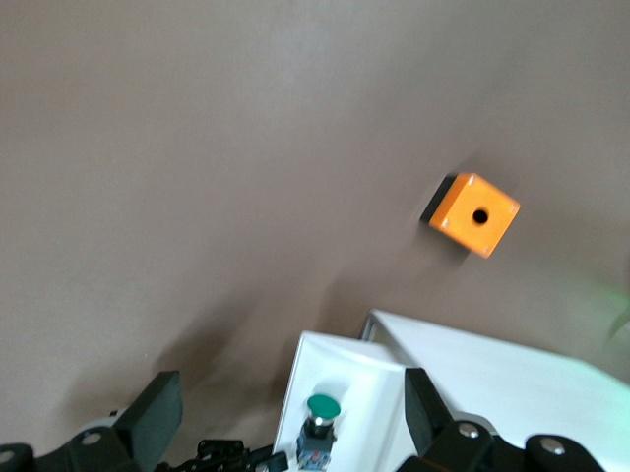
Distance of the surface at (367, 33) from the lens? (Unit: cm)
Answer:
45.3 cm.
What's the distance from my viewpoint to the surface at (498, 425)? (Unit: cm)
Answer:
27.9 cm.
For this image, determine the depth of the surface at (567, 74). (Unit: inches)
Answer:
19.6 in.
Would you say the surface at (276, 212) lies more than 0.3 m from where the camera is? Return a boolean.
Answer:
True
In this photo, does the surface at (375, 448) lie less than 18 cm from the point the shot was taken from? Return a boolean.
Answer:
False
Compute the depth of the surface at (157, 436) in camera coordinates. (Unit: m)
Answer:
0.127 m.
